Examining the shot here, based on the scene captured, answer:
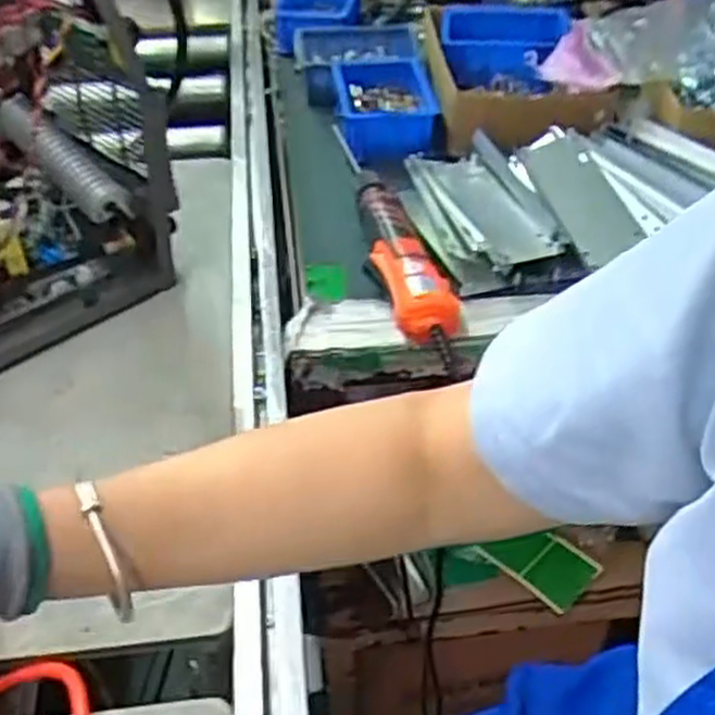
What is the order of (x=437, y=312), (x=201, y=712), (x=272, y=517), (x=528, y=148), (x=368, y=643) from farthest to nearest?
(x=368, y=643) → (x=528, y=148) → (x=437, y=312) → (x=201, y=712) → (x=272, y=517)

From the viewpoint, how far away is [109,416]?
0.656 m

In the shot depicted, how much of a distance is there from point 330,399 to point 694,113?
49.1 centimetres

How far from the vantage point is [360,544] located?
1.277 ft

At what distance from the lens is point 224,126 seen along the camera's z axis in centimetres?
108.7

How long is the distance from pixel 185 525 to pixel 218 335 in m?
0.405

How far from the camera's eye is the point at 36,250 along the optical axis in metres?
0.814

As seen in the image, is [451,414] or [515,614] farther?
[515,614]

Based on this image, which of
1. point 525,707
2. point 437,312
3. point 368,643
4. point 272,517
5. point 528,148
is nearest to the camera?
point 272,517

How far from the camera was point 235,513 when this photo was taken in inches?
14.72

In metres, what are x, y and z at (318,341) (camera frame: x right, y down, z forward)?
(-0.030, -0.012, 0.684)

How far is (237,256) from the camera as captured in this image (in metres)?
0.832

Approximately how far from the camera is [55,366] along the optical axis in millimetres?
689

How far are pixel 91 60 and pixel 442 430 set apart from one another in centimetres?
47.5

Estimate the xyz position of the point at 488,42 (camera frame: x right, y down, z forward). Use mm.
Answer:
(152, -364, 1009)

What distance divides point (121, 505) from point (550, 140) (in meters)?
0.612

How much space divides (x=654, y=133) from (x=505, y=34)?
252 millimetres

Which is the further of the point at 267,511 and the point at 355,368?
the point at 355,368

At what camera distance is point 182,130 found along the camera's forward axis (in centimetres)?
103.1

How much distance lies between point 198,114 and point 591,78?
0.480m

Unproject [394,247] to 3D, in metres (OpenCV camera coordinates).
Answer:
(0.031, -0.090, 0.715)

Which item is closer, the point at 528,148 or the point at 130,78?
the point at 130,78

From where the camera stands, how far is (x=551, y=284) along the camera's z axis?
0.734 metres
